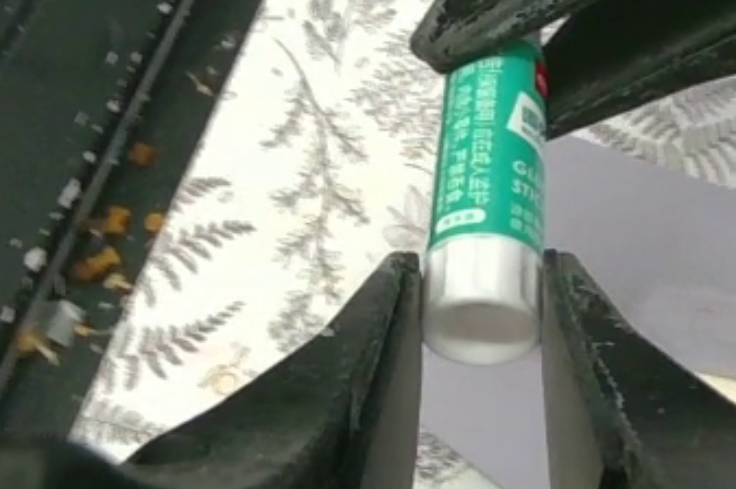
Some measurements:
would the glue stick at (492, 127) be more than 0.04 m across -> no
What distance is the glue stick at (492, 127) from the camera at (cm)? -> 16.0
